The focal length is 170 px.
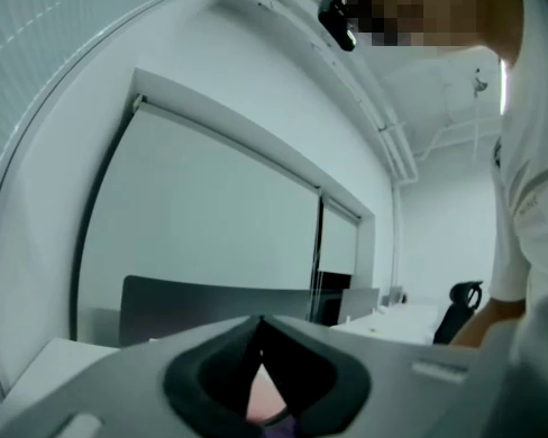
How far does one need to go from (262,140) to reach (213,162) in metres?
0.336

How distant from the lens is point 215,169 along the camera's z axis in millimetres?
826

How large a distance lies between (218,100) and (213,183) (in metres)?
0.427

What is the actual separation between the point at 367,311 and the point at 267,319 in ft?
5.973

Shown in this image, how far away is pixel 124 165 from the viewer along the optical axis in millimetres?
531

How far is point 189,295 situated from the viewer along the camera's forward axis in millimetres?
484

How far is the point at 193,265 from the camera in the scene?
0.687 meters

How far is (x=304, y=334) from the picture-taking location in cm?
7.6

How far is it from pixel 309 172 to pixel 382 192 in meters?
1.648

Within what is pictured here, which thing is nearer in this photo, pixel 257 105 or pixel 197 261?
pixel 197 261

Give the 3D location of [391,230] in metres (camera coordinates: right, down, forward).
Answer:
(1.859, 0.157, 2.446)

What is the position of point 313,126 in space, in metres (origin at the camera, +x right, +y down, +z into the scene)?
(0.329, -0.748, 1.294)

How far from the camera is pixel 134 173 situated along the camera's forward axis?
56.0 cm

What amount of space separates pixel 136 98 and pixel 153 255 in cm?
74.4

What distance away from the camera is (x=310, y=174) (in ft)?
4.239

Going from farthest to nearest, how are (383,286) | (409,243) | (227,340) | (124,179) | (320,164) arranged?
1. (409,243)
2. (383,286)
3. (320,164)
4. (124,179)
5. (227,340)

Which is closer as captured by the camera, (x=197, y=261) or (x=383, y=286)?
(x=197, y=261)

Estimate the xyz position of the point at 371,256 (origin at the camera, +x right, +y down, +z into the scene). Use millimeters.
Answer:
(1168, 430, 1883)

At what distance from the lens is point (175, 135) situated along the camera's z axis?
2.297 ft

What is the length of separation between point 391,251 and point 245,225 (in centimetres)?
253.9

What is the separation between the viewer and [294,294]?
2.667 ft

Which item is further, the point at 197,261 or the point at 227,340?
the point at 197,261

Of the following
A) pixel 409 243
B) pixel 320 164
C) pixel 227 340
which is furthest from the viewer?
pixel 409 243
